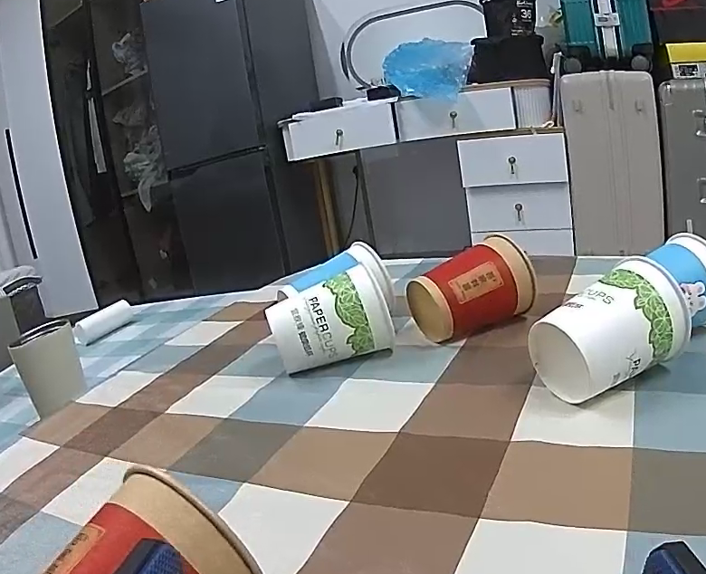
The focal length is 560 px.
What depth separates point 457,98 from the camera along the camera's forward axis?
1.712 meters

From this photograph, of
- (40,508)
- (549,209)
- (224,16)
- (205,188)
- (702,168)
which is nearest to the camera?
(40,508)

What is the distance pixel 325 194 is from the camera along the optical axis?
2257 mm

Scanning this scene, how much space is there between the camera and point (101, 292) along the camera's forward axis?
111.53 inches

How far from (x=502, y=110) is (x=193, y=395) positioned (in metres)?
1.528

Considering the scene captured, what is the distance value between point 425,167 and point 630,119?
2.982ft

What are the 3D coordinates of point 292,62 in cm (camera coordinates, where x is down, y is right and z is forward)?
(-95.4, -26.6, 220.0)

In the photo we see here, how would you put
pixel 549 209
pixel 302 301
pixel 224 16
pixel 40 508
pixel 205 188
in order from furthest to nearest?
1. pixel 205 188
2. pixel 224 16
3. pixel 549 209
4. pixel 302 301
5. pixel 40 508

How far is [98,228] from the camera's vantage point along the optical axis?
2.677 meters

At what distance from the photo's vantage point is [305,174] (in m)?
2.250

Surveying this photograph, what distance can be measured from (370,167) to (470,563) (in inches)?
87.91

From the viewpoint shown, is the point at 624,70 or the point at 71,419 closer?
the point at 71,419

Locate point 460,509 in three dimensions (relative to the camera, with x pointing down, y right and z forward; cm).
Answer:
(9.9, 4.8, 23.1)

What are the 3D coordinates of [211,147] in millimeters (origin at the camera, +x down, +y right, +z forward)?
(-566, -561, 2111)

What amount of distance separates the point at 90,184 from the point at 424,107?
1.779 metres

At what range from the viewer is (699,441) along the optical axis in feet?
0.775

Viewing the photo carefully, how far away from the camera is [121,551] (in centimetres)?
14.4

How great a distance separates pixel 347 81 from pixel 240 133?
56.4 cm

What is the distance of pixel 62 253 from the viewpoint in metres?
2.822

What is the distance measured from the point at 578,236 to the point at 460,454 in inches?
61.54

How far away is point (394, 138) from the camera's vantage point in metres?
1.813

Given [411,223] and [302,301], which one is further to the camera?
[411,223]

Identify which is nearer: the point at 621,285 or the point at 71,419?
the point at 621,285
